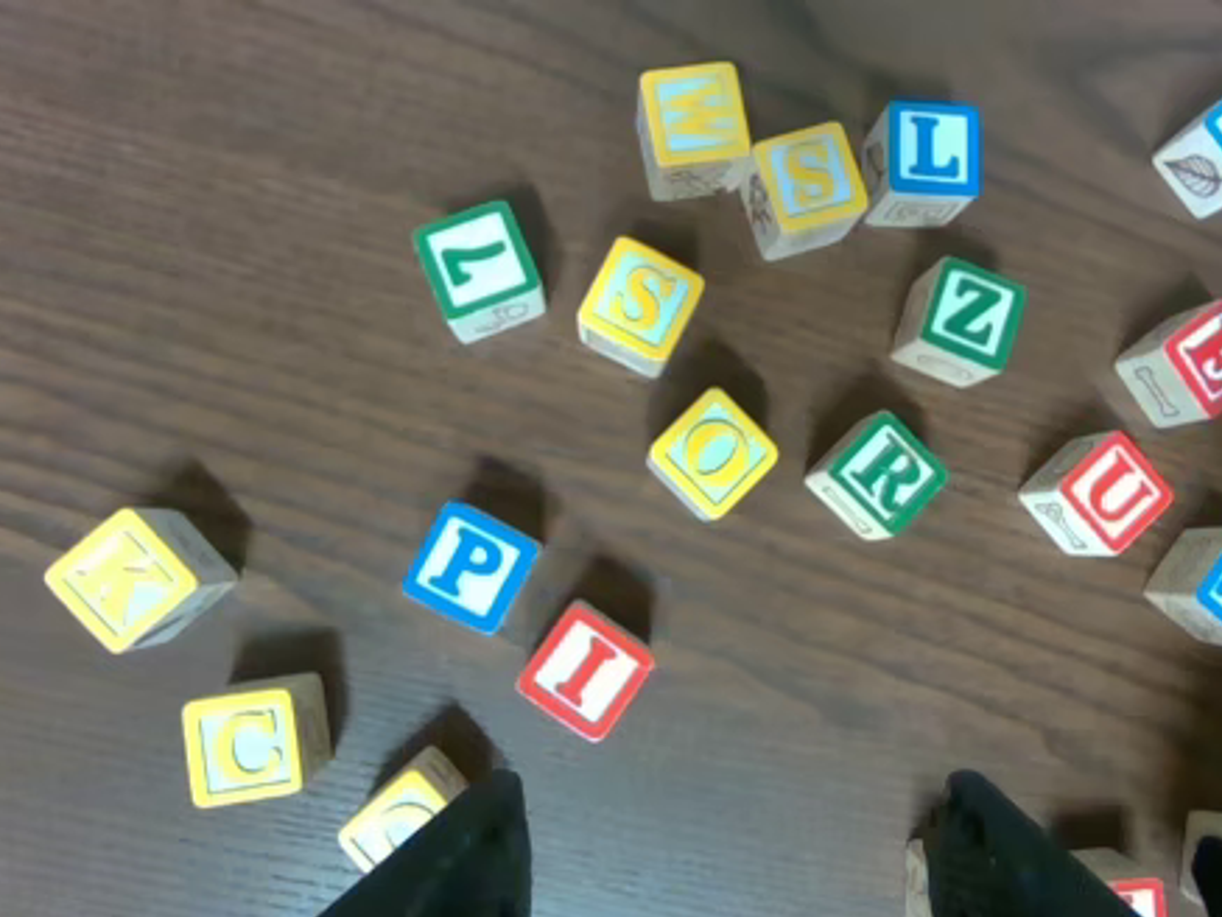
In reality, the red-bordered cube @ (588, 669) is 2.9 cm wide.
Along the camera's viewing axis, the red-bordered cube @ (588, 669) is 26.6 cm out.
